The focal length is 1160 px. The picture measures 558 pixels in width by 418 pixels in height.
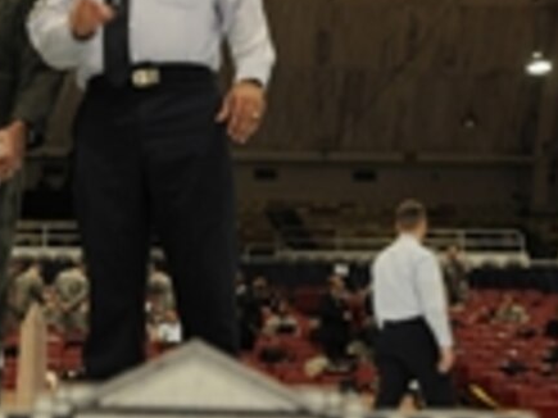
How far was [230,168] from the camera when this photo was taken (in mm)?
2762

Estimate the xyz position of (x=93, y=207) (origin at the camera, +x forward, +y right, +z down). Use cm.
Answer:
(264, -43, 0)

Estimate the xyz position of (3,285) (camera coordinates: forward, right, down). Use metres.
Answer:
(3.39, -0.82, 0.23)

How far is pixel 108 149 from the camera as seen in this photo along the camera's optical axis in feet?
8.69

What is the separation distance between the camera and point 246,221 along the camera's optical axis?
24037mm

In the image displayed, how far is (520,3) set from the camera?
23.1 m

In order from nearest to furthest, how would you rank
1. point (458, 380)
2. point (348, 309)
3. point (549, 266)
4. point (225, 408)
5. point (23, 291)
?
point (225, 408) < point (23, 291) < point (458, 380) < point (348, 309) < point (549, 266)

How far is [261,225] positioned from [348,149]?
2.86 meters

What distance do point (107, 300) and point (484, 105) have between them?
74.8ft

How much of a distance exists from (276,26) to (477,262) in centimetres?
589

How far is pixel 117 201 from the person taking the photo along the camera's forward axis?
2.65 meters

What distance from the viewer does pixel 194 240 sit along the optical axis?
268 cm

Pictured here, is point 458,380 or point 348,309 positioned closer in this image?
point 458,380

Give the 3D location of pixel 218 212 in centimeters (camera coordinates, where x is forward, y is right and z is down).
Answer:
(272, -14, 1)

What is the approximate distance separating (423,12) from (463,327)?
7325 mm

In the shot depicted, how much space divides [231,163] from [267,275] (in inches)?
733

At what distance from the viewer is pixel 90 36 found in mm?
2397

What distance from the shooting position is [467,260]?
22267 mm

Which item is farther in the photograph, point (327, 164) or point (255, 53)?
point (327, 164)

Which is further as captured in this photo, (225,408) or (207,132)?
(207,132)

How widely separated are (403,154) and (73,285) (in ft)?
64.6

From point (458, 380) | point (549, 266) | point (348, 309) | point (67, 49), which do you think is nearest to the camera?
point (67, 49)

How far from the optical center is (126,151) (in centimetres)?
264
